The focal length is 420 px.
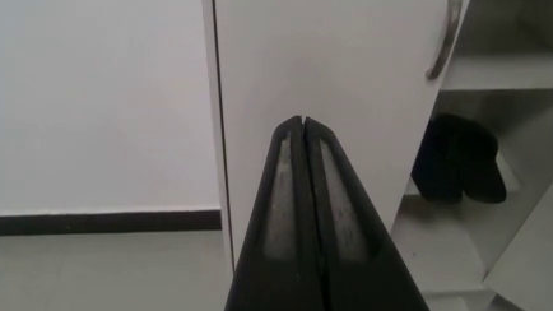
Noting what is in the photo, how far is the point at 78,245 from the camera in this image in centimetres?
106.7

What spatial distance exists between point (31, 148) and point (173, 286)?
0.452 metres

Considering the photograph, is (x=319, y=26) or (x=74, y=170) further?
(x=74, y=170)

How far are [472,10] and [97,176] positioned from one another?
86.6 cm

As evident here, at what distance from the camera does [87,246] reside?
106.9 cm

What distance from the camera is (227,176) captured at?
567 millimetres

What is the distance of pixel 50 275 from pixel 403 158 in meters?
0.892

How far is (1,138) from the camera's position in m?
0.880

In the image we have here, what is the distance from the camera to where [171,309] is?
0.978m

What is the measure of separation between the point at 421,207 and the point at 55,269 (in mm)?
909

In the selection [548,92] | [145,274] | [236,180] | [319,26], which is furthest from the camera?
[145,274]

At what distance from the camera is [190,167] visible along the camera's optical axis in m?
0.981

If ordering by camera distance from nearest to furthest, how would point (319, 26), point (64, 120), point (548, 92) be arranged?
1. point (319, 26)
2. point (548, 92)
3. point (64, 120)

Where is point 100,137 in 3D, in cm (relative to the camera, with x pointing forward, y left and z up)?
(89.8, 38.2, 4.0)

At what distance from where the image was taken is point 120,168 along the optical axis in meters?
0.967

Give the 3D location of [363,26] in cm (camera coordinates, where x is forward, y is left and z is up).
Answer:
(44.5, -9.2, 13.7)

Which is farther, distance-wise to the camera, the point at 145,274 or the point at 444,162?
the point at 145,274

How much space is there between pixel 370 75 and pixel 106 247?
86.0cm

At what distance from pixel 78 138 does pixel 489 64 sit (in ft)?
2.630

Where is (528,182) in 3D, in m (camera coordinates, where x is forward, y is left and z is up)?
(0.769, -0.456, -0.049)

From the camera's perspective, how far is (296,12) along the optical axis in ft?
1.387

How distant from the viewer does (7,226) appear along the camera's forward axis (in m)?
1.050
